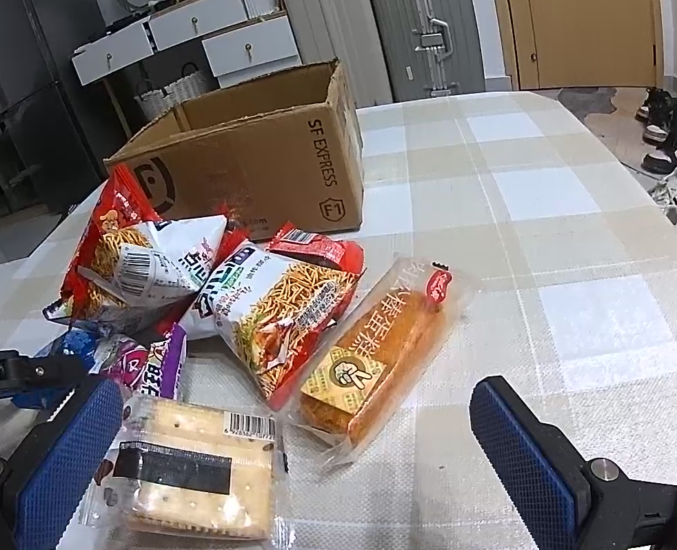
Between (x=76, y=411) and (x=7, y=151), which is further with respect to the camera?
(x=7, y=151)

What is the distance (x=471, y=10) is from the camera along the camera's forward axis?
133.2 centimetres

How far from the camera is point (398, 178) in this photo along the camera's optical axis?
1.333ft

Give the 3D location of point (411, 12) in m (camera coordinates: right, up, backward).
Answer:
(0.300, 0.989, -1.368)

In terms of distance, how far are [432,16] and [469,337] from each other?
1541mm

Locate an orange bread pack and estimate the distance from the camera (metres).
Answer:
(379,350), 0.204 metres

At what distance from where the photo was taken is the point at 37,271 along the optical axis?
43.1 centimetres

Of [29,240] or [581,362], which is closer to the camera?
[581,362]

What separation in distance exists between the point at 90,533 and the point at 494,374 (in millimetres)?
243

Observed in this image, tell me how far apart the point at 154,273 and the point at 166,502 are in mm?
123

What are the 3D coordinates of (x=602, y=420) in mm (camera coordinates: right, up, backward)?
(139, -75, -180)

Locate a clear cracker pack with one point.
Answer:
(200, 467)

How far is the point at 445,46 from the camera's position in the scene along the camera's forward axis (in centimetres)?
143.9

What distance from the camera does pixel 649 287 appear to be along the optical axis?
23.4cm

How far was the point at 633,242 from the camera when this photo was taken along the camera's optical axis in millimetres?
268

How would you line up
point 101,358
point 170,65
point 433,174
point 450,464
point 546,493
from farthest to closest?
point 170,65 > point 433,174 > point 101,358 > point 450,464 > point 546,493

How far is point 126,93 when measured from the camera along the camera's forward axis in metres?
1.821

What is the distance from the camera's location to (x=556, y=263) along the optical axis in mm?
272

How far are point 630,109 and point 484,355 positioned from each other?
2.226 m
